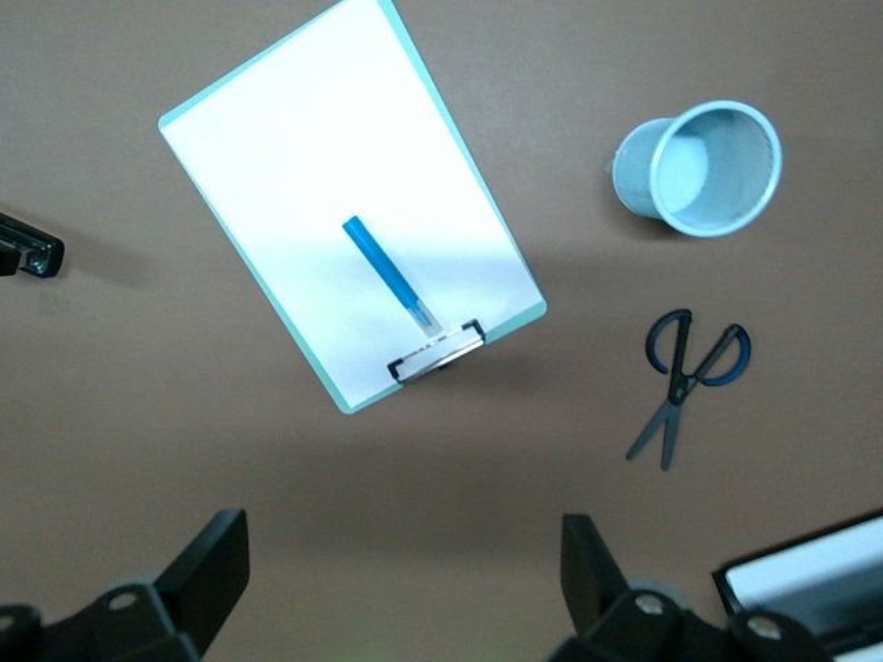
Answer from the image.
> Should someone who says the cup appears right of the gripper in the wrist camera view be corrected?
no
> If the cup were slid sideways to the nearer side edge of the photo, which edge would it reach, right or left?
right
